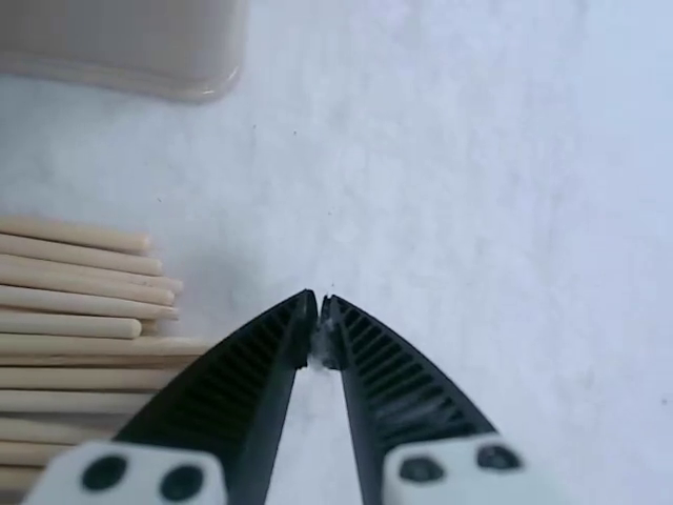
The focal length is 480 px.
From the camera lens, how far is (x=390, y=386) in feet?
0.316

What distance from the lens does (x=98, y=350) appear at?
14.9cm

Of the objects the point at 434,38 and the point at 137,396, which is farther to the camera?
the point at 434,38

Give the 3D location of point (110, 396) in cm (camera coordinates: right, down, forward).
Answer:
(-6.7, 4.6, 14.7)

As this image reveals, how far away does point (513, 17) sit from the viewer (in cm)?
25.1

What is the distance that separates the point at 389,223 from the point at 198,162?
0.259 ft

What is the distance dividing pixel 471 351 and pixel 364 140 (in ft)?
0.320

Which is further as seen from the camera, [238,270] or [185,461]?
[238,270]

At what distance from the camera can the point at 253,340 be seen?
114 millimetres

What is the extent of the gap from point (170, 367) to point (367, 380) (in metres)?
0.083

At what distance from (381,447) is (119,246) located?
120mm

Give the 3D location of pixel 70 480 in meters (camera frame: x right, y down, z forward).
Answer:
(-0.038, 0.035, 0.070)

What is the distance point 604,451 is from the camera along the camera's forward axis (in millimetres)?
192

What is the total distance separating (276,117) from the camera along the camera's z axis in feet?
0.646

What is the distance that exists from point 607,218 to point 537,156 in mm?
45

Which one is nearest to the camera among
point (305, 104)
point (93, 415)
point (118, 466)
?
point (118, 466)

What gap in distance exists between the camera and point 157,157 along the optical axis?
17.8cm

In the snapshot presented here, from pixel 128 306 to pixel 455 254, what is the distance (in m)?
0.128

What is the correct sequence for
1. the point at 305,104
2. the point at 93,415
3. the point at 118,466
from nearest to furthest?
the point at 118,466 < the point at 93,415 < the point at 305,104

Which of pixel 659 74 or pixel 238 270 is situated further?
pixel 659 74

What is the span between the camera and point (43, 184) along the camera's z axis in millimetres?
164

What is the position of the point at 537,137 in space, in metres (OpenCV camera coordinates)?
(0.101, -0.053, 0.234)

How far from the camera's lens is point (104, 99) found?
0.594 feet
